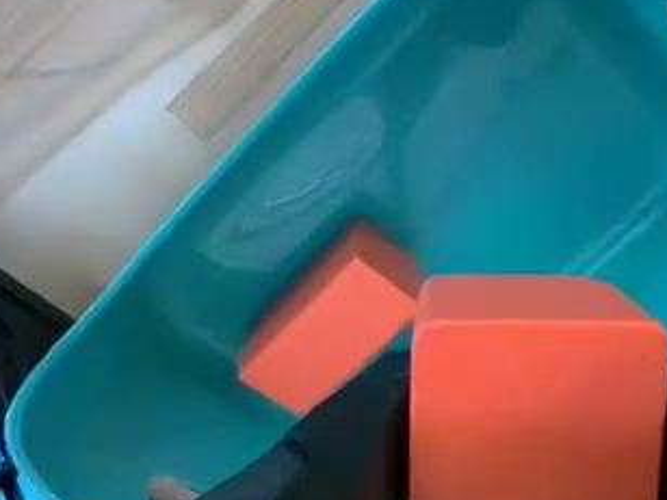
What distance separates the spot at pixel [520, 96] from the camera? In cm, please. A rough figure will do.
22
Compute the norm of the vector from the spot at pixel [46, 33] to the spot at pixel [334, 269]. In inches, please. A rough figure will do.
4
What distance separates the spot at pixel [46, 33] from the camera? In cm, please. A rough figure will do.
22
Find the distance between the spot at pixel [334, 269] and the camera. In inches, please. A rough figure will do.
9
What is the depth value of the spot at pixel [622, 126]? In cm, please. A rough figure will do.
22
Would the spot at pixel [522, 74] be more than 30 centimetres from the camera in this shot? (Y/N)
N.
